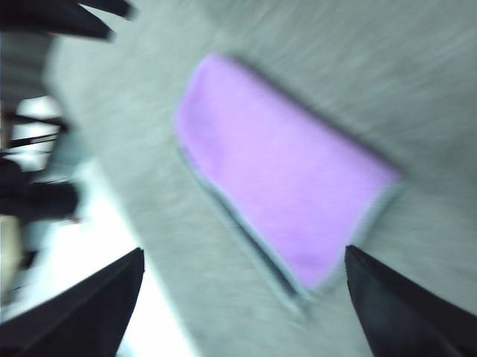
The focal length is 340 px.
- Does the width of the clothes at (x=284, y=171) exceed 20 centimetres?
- No.
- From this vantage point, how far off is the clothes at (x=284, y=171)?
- Approx. 27.5 centimetres.
